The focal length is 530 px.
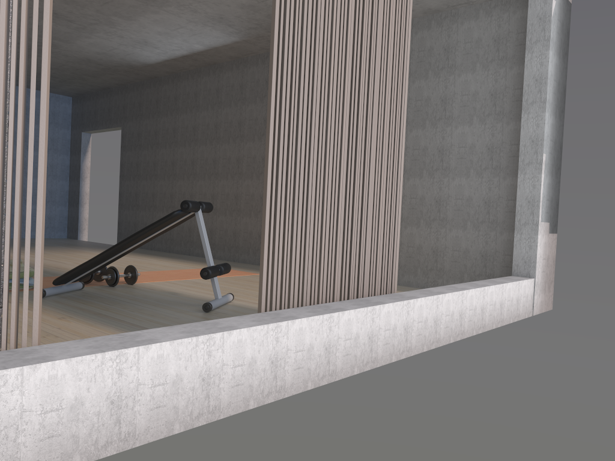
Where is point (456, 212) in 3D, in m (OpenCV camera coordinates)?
(1.44, -0.18, 5.15)

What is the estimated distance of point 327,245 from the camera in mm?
2614

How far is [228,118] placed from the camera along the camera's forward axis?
24.2 ft

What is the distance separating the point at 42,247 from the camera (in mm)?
1619

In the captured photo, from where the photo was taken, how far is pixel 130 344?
1.63m

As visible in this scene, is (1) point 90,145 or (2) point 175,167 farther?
(1) point 90,145

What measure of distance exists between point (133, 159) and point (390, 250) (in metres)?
6.92

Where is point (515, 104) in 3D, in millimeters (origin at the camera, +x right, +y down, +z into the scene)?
(1875, -1139, 4799)

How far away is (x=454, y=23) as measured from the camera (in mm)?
5193

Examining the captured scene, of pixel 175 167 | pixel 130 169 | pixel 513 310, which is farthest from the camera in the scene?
pixel 130 169

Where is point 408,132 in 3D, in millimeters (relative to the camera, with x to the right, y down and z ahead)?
(1042, -1017, 5514)

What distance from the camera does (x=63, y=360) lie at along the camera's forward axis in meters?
1.45

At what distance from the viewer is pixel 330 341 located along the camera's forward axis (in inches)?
92.1

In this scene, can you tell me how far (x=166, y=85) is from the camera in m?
8.35

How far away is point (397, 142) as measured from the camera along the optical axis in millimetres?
3055

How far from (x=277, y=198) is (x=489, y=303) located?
2033 mm

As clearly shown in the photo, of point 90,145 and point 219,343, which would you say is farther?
point 90,145

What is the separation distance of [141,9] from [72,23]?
1123 mm

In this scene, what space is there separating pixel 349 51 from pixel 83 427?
205 cm

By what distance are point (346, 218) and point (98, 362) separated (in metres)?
1.51

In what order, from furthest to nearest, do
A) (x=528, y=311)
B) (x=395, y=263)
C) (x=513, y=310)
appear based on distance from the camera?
(x=528, y=311) > (x=513, y=310) > (x=395, y=263)

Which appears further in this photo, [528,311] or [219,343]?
[528,311]

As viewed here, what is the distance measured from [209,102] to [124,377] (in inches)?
257
